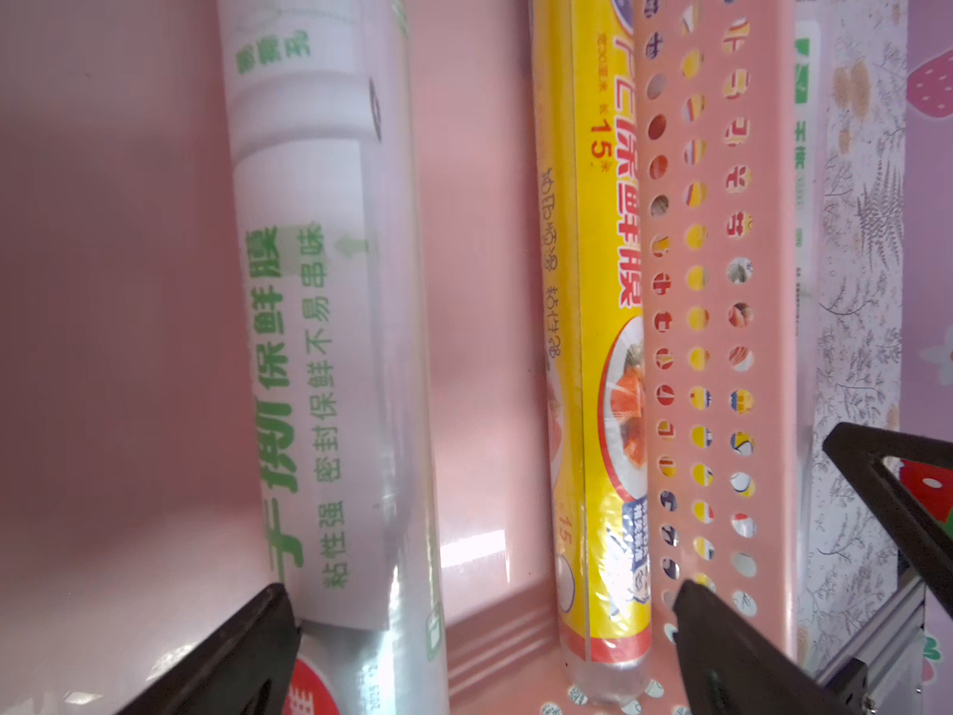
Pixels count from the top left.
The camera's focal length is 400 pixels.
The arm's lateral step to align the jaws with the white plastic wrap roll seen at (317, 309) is thirty-eight millimetres to the left.
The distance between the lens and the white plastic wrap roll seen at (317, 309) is eighty-seven millimetres.
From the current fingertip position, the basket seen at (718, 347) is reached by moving eighty-six millimetres to the right, twenty-six millimetres up and seventy-seven millimetres forward.
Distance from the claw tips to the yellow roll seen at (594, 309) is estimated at ninety-nine millimetres.
